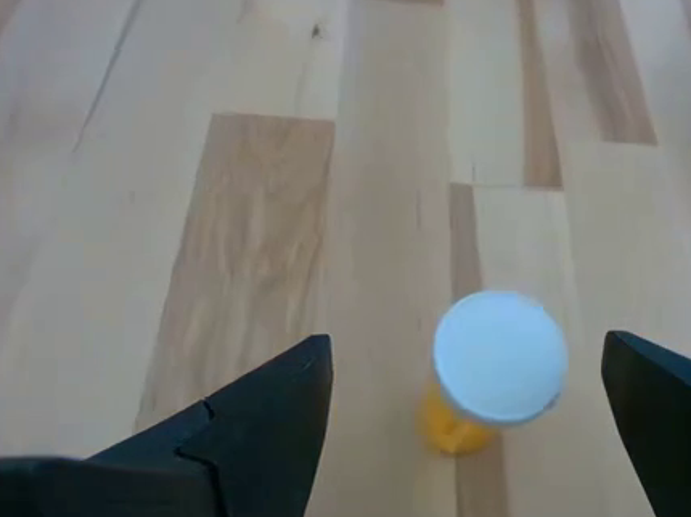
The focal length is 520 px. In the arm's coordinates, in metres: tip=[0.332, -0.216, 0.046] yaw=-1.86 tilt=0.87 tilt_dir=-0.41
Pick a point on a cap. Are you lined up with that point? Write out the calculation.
Cap: at (500, 355)
Going straight down, the gripper lands at: (467, 357)
Error right in the image ≈ 0.004 m
Error up in the image ≈ -0.003 m
Image right, in the arm's axes = (cos(yaw), sin(yaw)) = (cos(-1.86), sin(-1.86)) = (-0.285, -0.958)
Image up, in the arm's axes = (-sin(yaw), cos(yaw)) = (0.958, -0.285)
Move = error right · image right + error up · image up = 0.004 · (-0.285, -0.958) + (-0.003) · (0.958, -0.285) = (-0.004, -0.003) m
New position = tip + move = (0.332, -0.216) + (-0.004, -0.003) = (0.328, -0.219) m
Distance to move = √((-0.004)² + (-0.003)²) = 0.005 m
Lined up (within 0.02 m)? 0.005 < 0.02, so yes
